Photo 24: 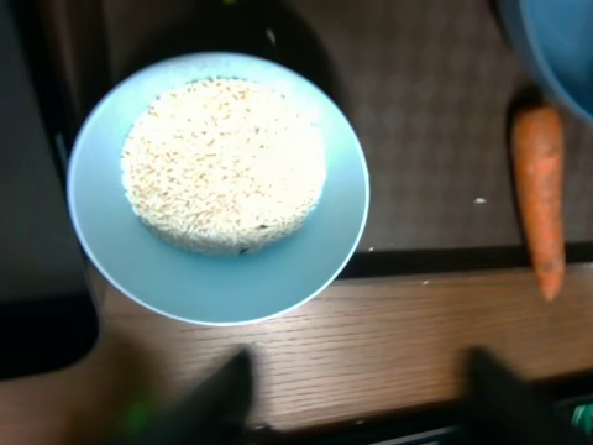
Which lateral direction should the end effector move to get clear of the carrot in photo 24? Left.
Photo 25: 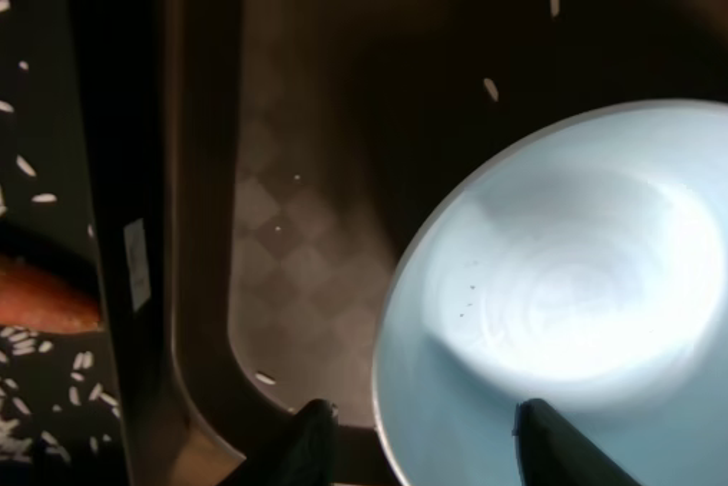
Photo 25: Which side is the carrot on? Left.
